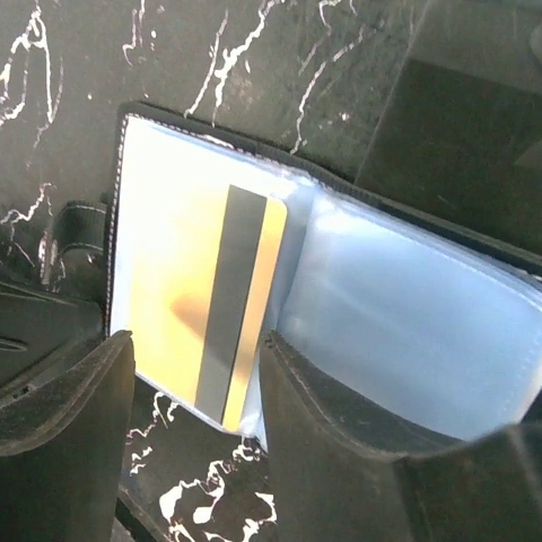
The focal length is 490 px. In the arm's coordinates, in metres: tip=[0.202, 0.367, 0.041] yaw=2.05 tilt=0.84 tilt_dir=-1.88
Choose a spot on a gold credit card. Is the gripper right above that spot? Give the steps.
Gold credit card: at (209, 225)
Going straight down, the gripper lands at: (218, 325)
Gap right in the image ≈ -0.002 m
Gap up in the image ≈ 0.033 m
Image right, in the arm's axes = (cos(yaw), sin(yaw)) = (cos(2.05), sin(2.05)) = (-0.461, 0.887)
Image up, in the arm's axes = (-sin(yaw), cos(yaw)) = (-0.887, -0.461)
Move = gap right × image right + gap up × image up = -0.002 × (-0.461, 0.887) + 0.033 × (-0.887, -0.461) = (-0.028, -0.017) m
Goal = tip + move = (0.202, 0.367) + (-0.028, -0.017) = (0.174, 0.350) m
Length of the move = √((-0.028)² + (-0.017)²) = 0.033 m
Lined up (within 0.02 m)? 0.033 ≥ 0.02, so no
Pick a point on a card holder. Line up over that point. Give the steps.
Card holder: at (399, 287)
Going straight down, the gripper lands at: (218, 325)
Gap right in the image ≈ 0.055 m
Gap up in the image ≈ 0.025 m
Image right, in the arm's axes = (cos(yaw), sin(yaw)) = (cos(2.05), sin(2.05)) = (-0.461, 0.887)
Image up, in the arm's axes = (-sin(yaw), cos(yaw)) = (-0.887, -0.461)
Move = gap right × image right + gap up × image up = 0.055 × (-0.461, 0.887) + 0.025 × (-0.887, -0.461) = (-0.048, 0.037) m
Goal = tip + move = (0.202, 0.367) + (-0.048, 0.037) = (0.154, 0.404) m
Length of the move = √((-0.048)² + 0.037²) = 0.061 m
Lined up before the move (within 0.02 m)? 0.061 ≥ 0.02, so no
